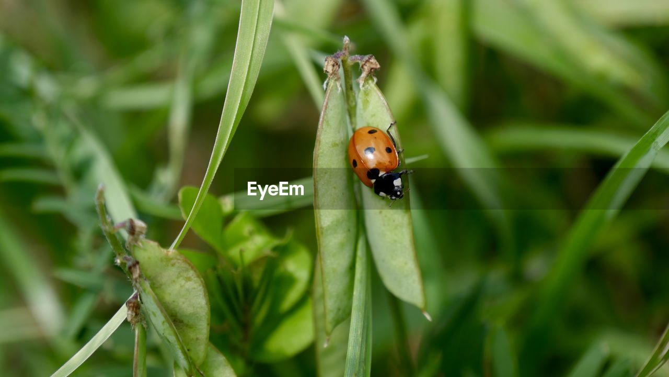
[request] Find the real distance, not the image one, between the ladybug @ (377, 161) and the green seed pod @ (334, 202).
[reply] 0.006 m
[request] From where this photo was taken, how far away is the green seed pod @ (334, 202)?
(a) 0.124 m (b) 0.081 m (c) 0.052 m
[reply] b
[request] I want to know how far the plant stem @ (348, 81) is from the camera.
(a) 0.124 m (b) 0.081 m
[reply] b
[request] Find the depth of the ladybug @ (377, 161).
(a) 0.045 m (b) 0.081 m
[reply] b
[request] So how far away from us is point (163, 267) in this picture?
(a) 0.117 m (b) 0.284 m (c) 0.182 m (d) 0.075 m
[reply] d
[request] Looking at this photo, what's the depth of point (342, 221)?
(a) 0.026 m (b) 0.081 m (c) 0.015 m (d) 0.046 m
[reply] b
